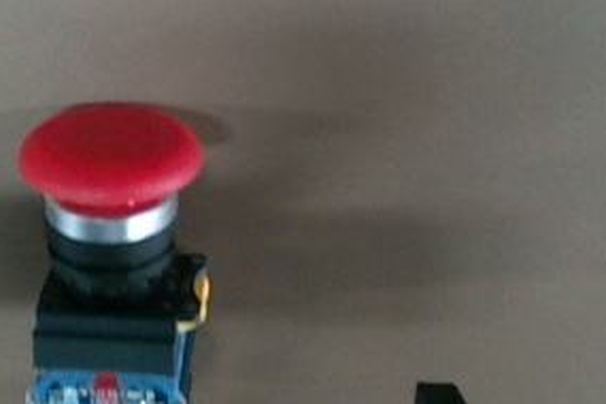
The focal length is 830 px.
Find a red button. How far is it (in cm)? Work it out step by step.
Position in the image: (105, 158)
Edge pixels: (20, 160), (203, 160)
Size in the image = 203 − 20 = 183 px
Real size ≈ 3.9 cm
Distance = focal length × real size ÷ size in the image = 830 × 3.9 ÷ 183 = 17.7 cm
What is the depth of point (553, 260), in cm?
20.0
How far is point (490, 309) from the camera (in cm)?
20.6
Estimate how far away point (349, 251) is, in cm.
20.2
